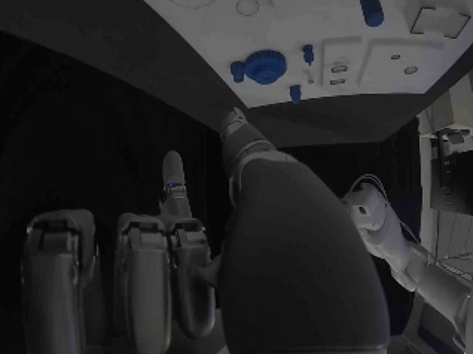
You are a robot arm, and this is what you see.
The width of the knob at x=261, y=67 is 4.1 centimeters.
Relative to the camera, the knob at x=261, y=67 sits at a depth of 24.7 centimeters.
